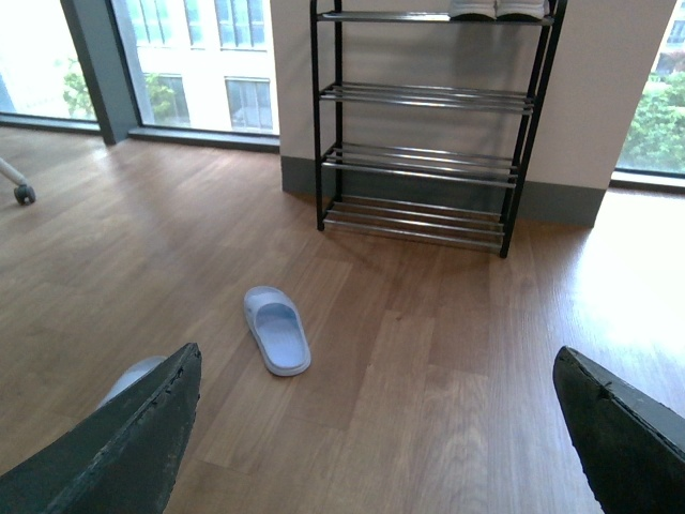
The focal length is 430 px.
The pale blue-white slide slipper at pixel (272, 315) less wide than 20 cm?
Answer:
yep
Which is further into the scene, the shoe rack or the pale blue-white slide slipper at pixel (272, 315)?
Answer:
the shoe rack
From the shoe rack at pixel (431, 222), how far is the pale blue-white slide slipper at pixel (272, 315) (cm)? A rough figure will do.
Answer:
61 cm
